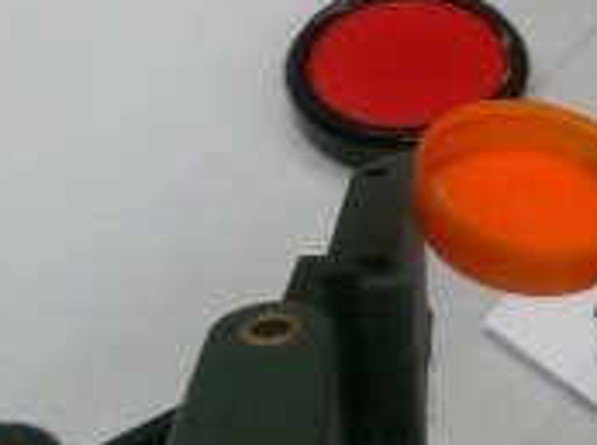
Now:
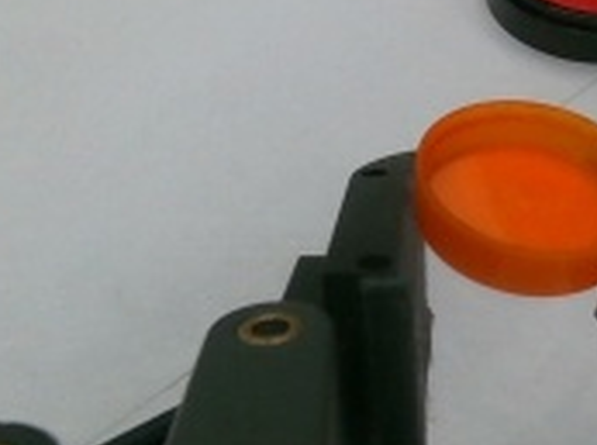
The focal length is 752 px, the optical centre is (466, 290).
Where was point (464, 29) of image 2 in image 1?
[267, 150]
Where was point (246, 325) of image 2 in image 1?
on the gripper
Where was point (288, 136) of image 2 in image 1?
[63, 309]
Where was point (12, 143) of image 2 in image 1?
out of view
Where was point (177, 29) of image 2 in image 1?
out of view
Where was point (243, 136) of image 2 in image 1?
[11, 314]
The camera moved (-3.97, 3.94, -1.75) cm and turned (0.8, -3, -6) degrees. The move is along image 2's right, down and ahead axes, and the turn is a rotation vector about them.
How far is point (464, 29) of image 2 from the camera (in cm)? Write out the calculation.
In image 1: (267, 150)
Lens distortion: small
With the camera's turn undone = (267, 150) rotated by (-0.8, 3, 6) degrees = (324, 145)
Shift in x = 324 - 464 = -140 px
Pixels from centre = 324 - 466 = -142 px
Depth = (focal length * move right - pixels from centre * move ahead) / shift = (752 * (-3.97) - (-142) * (-1.75)) / (-140) = (-2985.44 - 248.5) / (-140) = -3233.94 / (-140) = 23.1 cm
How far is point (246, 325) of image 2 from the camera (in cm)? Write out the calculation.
In image 1: it moves with the camera, so can't triangulate
Depth by eye ≈ 7.4 cm
